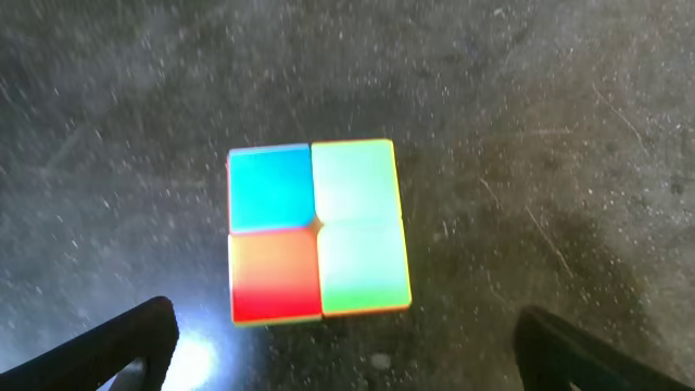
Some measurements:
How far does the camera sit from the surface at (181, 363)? 13.9 centimeters
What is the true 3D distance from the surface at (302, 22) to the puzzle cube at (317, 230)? 12.0 centimeters
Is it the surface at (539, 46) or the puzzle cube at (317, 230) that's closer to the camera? the puzzle cube at (317, 230)
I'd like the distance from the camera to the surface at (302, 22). 17.4 centimeters
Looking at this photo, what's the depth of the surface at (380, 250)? 10.2 centimeters
